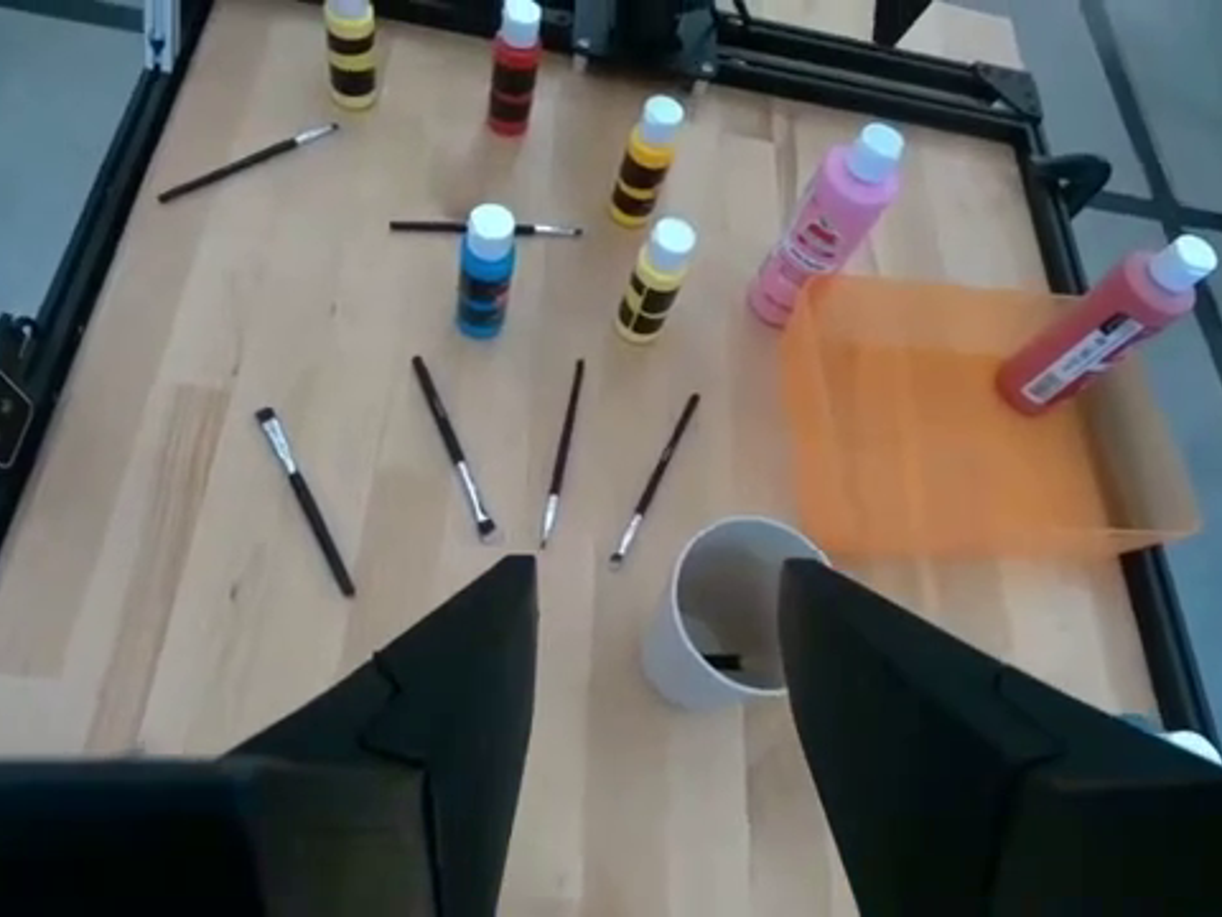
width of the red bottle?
about 0.05 m
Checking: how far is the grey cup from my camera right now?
about 0.48 m
